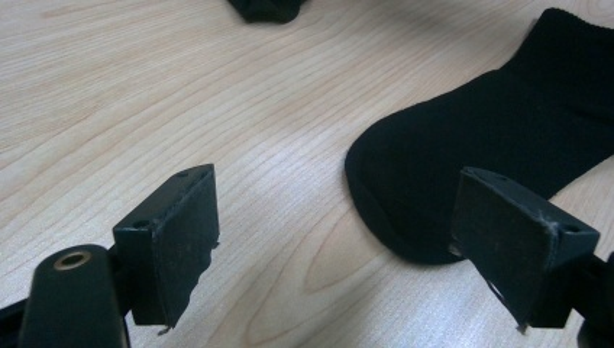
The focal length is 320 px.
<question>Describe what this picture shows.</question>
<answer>A black sock lies on a pale table between and beyond the dark jaws of a gripper, with part of another dark item at the top edge.</answer>
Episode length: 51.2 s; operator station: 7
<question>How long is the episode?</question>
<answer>51.2 s</answer>
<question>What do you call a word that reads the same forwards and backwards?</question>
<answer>A palindrome</answer>
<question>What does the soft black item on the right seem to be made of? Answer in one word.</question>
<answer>Fabric</answer>
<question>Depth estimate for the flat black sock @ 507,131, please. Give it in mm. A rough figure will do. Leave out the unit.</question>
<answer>179</answer>
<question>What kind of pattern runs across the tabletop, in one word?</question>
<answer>Woodgrain</answer>
